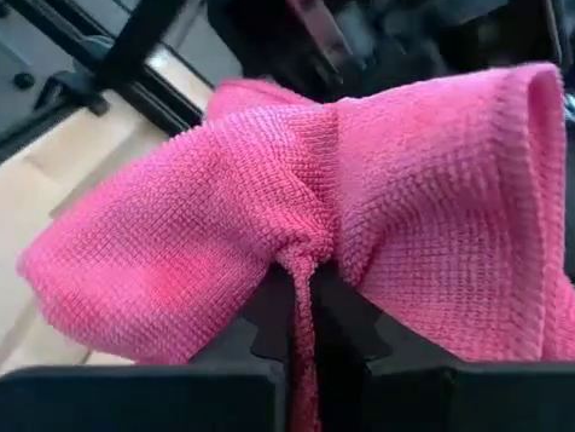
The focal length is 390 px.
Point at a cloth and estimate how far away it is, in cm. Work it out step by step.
Location: (295, 274)
Opposite edges: (41, 301), (563, 200)
Size in pixels = sqrt((563 - 41)^2 + (301 - 200)^2) = 532 px
Physical size ≈ 12.9 cm
Depth = focal length * physical size / size in pixels = 390 * 12.9 / 532 = 9.5 cm
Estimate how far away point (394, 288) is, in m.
0.09
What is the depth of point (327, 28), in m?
0.14
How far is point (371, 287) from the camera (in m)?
0.10
